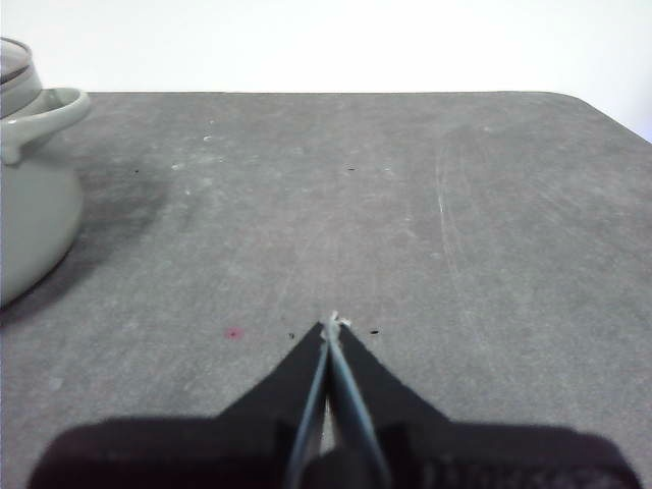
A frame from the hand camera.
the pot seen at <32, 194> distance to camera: 0.284 m.
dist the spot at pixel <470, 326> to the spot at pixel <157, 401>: 0.189 m.
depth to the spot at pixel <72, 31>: 0.656 m.
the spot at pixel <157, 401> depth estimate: 0.244 m.
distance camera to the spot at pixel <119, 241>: 0.368 m.
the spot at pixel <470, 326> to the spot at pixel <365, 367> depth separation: 0.194 m.
